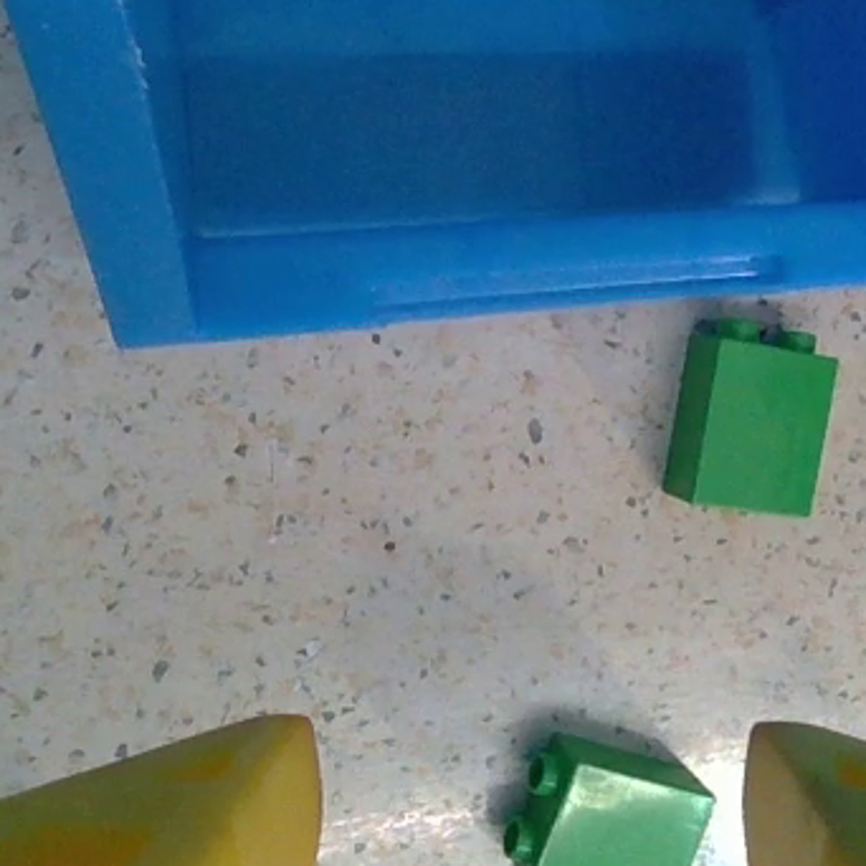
<question>If a plate must go to the right of both the small green lego at pixel <755, 393> and the small green plastic brick at pixel <608, 829> in the image, which one must it go beside, the small green plastic brick at pixel <608, 829> or the small green lego at pixel <755, 393>?</question>
<answer>the small green lego</answer>
<question>Is the small green lego at pixel <755, 393> neither left of the centre nor in the exact middle of the photo?</question>
<answer>yes</answer>
